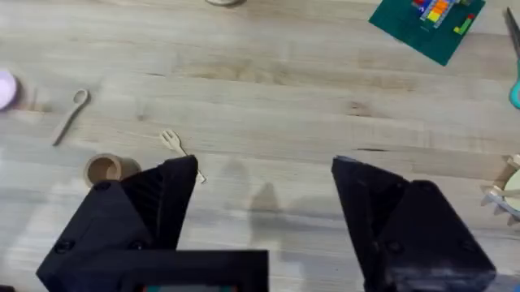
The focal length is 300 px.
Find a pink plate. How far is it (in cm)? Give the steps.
Pixel: (8, 81)
Edges: (8, 72), (8, 105)
Size in pixels = 105 - 72 = 33 px
Physical size ~ 6.2 cm
Depth = focal length * physical size / size in pixels = 300 * 6.2 / 33 = 56.4 cm
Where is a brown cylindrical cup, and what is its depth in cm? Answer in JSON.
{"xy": [107, 166], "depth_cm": 48.2}
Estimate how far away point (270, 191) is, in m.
0.496
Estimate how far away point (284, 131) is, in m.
0.516
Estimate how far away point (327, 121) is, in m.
0.519
